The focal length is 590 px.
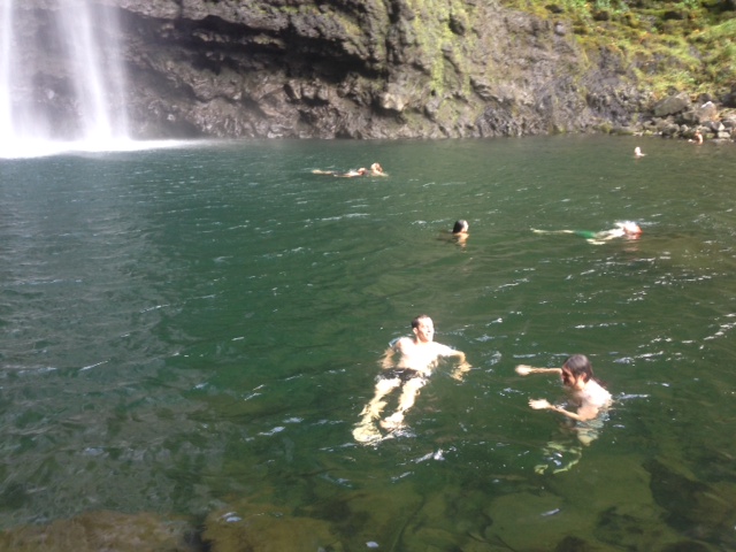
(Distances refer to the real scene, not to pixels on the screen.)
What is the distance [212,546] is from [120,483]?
176 centimetres

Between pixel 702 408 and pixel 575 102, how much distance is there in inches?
1763

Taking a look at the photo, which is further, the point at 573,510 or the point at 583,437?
the point at 583,437

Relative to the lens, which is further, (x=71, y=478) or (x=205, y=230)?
(x=205, y=230)

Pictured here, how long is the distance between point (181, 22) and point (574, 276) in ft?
130

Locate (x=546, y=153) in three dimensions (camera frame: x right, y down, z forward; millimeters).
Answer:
(10407, -7128, 34625)

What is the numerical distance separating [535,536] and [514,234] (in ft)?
39.9

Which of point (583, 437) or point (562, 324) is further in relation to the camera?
point (562, 324)

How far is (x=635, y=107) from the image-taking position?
4725 cm

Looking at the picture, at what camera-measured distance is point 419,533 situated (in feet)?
19.1

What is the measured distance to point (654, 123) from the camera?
4478 cm

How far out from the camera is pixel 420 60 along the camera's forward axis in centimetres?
4475

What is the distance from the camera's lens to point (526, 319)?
35.9ft

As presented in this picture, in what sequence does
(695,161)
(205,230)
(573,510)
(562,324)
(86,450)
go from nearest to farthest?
(573,510) → (86,450) → (562,324) → (205,230) → (695,161)

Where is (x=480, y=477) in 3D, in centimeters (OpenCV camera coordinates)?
(125, 225, 664)

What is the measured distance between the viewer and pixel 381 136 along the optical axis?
149 ft

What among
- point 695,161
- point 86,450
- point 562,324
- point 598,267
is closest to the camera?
point 86,450

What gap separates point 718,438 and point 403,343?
14.4ft

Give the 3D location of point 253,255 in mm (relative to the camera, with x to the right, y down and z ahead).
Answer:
(-2915, -513, 15156)

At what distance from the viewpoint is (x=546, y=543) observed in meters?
5.62

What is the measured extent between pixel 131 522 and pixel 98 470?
1.15 meters

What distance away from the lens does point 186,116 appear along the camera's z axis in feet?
155

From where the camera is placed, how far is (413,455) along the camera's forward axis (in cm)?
702
